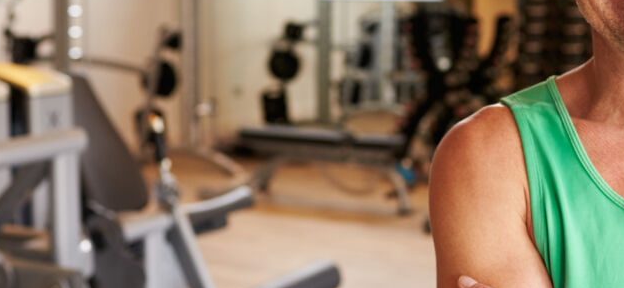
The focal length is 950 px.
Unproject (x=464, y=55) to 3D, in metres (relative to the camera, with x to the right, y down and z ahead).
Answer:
(1.00, -0.58, 6.19)

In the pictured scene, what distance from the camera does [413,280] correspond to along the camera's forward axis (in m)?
4.55

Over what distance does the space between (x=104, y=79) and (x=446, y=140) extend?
7.06 meters

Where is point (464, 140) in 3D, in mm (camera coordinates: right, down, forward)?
(174, -4, 1077)

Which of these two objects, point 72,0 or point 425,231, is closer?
point 72,0

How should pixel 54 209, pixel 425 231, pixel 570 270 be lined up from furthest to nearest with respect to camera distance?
1. pixel 425 231
2. pixel 54 209
3. pixel 570 270

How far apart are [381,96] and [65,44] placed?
3761 millimetres

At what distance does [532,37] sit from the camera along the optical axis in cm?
664

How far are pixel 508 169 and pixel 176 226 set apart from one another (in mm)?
2256

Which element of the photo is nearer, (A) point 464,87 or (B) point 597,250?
(B) point 597,250

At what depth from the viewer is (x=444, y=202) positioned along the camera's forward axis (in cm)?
107

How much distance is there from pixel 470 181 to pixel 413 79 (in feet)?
21.4

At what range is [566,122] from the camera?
3.46ft

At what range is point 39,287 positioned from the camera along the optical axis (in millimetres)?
2564

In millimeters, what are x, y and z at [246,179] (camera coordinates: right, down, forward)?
(-372, 203, 5532)

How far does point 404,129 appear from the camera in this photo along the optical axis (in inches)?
242

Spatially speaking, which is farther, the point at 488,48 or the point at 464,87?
the point at 488,48

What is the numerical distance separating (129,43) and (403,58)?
2.31 metres

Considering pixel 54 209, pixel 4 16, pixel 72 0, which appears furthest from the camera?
pixel 4 16

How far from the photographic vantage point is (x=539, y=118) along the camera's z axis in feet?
3.50

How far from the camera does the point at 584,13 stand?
3.33ft

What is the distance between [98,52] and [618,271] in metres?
7.20

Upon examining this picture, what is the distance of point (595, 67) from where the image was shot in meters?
1.08
